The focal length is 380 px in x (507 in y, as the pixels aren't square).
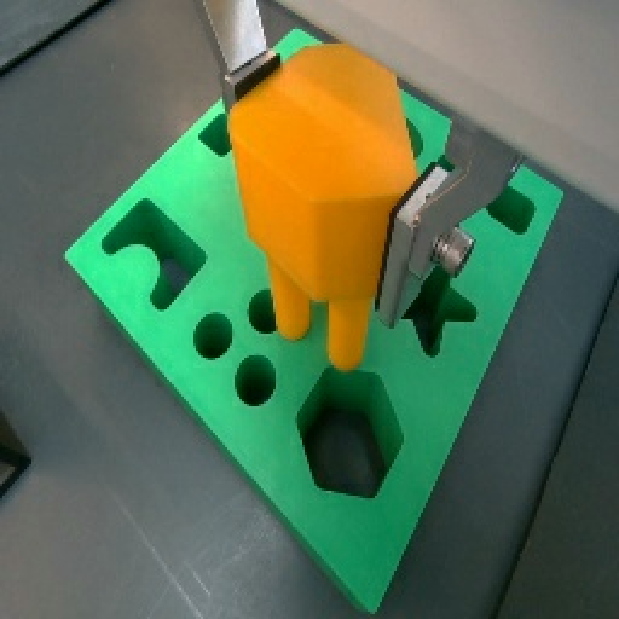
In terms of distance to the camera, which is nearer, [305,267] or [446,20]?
[446,20]

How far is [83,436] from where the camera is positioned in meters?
0.24

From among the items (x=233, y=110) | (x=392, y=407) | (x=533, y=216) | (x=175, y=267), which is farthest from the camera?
(x=175, y=267)

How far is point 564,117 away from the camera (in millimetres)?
61

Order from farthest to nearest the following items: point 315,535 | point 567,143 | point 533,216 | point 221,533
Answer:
point 533,216, point 221,533, point 315,535, point 567,143

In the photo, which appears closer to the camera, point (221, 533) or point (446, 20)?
point (446, 20)

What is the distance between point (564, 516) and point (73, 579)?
0.27 m

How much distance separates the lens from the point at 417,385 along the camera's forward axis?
0.640 ft

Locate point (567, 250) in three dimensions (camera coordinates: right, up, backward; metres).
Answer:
(0.203, 0.034, -0.287)

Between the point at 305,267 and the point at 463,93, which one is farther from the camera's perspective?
the point at 305,267

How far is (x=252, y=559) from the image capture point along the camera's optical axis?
0.21 metres

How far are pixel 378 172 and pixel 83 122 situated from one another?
339 mm

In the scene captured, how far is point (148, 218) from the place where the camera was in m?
0.26

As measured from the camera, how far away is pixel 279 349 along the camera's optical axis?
20.3 cm

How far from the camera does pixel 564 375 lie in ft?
0.82

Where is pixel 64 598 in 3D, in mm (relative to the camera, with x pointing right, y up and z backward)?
(-130, -118, -203)

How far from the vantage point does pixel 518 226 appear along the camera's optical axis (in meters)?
0.26

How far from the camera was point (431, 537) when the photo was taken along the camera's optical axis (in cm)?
21.3

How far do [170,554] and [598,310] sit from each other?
31.0 cm

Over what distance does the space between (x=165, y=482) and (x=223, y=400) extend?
2.70 inches

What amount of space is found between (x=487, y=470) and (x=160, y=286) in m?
0.21

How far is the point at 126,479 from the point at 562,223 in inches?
13.60

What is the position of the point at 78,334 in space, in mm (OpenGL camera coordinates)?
(-158, -14, -263)
